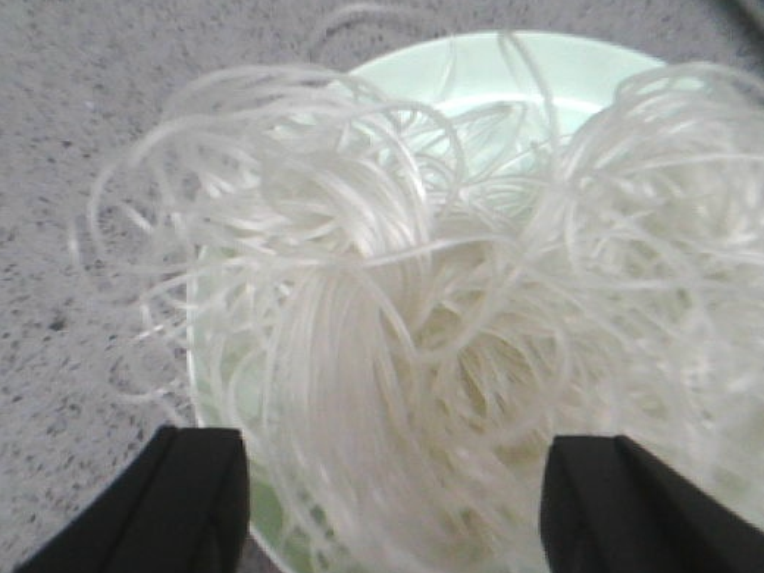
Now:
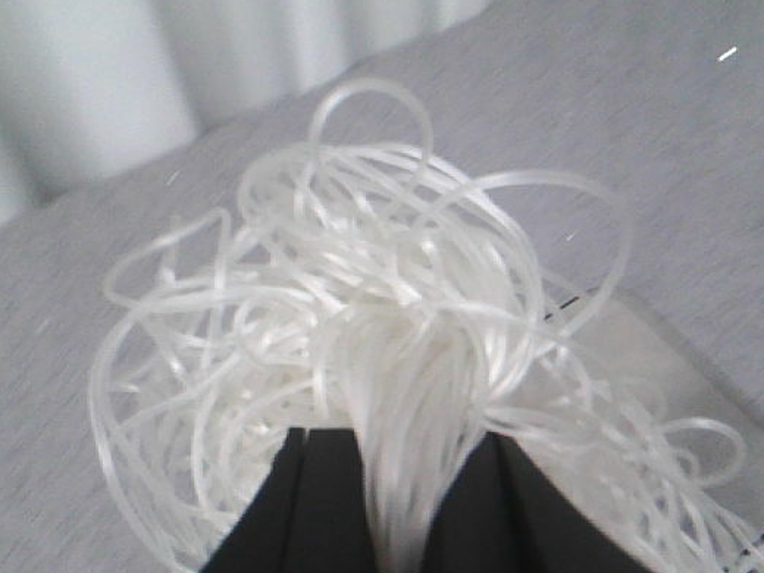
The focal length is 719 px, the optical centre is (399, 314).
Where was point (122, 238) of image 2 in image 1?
out of view
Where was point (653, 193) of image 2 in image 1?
out of view
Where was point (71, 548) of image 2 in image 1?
[211, 24]
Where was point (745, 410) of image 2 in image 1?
out of view
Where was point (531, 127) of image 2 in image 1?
out of view
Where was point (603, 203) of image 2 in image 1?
out of view
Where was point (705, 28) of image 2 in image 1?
out of view
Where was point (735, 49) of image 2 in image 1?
out of view
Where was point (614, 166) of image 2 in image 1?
out of view
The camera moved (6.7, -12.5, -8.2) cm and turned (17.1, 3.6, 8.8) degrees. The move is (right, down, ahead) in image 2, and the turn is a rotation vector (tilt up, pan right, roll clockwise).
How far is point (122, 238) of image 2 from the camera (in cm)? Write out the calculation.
In image 1: out of view, so can't triangulate
Estimated depth ≈ 48.1 cm
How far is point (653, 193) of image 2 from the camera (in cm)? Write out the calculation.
In image 1: out of view, so can't triangulate
Estimated depth ≈ 47.8 cm
